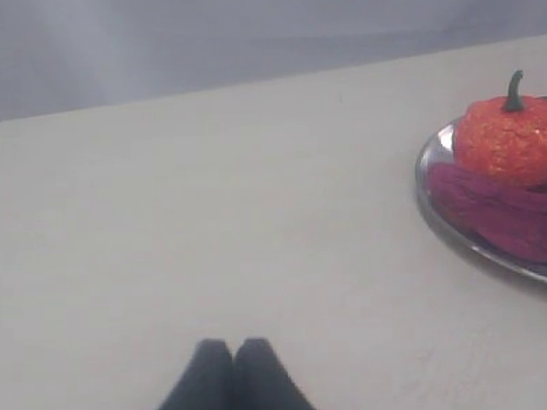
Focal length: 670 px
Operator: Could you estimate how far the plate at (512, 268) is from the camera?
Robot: I'd say 0.39 m.
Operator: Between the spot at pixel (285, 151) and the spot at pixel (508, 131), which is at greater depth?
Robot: The farther one is the spot at pixel (285, 151).
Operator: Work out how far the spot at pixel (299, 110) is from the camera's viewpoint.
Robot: 0.62 m.
